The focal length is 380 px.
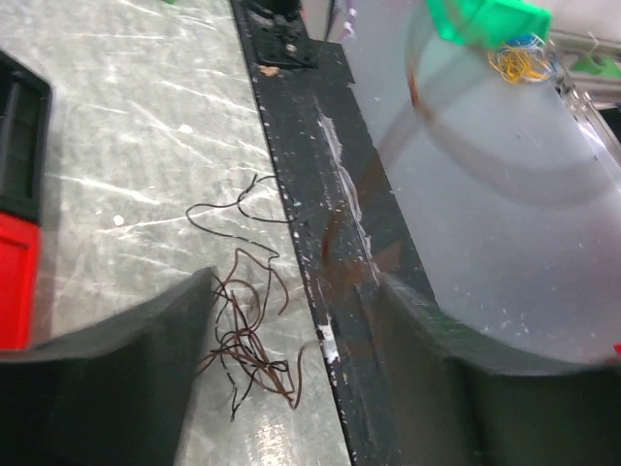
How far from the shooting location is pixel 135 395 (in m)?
0.083

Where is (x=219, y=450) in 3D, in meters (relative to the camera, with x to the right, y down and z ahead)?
(-0.058, 0.140, 0.245)

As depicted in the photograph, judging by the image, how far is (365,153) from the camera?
397 millimetres

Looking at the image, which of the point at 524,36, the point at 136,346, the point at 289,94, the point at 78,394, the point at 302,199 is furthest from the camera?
the point at 524,36

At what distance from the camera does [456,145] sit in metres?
0.453

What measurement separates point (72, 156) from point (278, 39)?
9.98 inches

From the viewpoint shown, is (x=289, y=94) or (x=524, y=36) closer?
(x=289, y=94)

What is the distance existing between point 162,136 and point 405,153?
9.82 inches

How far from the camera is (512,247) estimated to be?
41.0 centimetres

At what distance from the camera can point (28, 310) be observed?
21.8 cm

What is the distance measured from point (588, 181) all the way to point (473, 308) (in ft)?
1.017

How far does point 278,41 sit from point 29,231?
31.9 centimetres

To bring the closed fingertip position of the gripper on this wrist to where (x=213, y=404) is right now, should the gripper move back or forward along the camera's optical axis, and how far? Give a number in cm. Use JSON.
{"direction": "forward", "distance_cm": 10.6}

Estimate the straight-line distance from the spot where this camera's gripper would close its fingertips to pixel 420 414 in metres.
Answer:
0.073

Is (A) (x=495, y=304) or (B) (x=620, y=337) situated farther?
(B) (x=620, y=337)

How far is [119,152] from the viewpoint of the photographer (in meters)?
0.312

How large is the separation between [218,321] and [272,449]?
94 mm

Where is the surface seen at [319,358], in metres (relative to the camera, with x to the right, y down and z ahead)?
(0.008, 0.095, 0.292)

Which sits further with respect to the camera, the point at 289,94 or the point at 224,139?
the point at 289,94

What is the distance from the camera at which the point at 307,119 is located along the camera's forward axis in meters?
0.393

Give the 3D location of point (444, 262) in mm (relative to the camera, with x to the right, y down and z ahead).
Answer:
(132, 26, 369)

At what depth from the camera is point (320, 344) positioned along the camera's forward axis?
297 millimetres

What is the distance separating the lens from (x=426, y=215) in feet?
1.276

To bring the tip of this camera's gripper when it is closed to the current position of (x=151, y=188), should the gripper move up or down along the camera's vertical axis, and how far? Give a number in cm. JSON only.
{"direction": "up", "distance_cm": 5.6}

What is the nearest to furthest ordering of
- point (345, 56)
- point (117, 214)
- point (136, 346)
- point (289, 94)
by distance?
1. point (136, 346)
2. point (117, 214)
3. point (289, 94)
4. point (345, 56)

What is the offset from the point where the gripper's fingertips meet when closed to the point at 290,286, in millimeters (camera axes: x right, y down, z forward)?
(-9, 24, 161)

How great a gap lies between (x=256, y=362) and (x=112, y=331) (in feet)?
0.667
